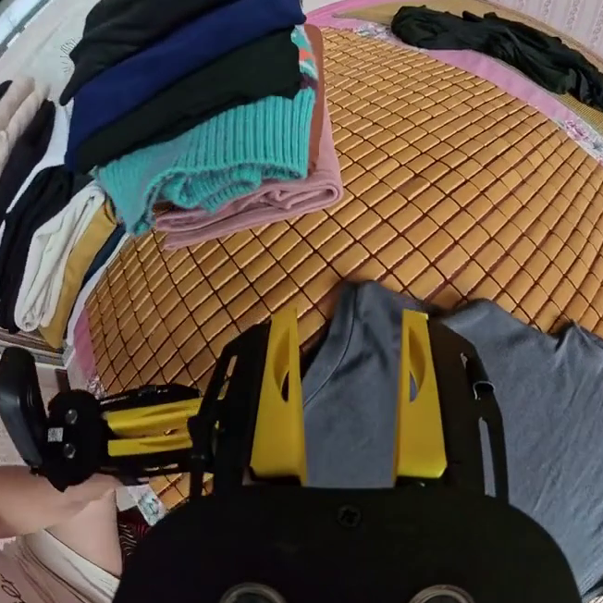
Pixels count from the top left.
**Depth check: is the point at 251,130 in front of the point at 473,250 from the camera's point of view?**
yep

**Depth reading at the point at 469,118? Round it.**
Roughly 25cm.

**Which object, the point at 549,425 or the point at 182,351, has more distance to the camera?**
Probably the point at 182,351.

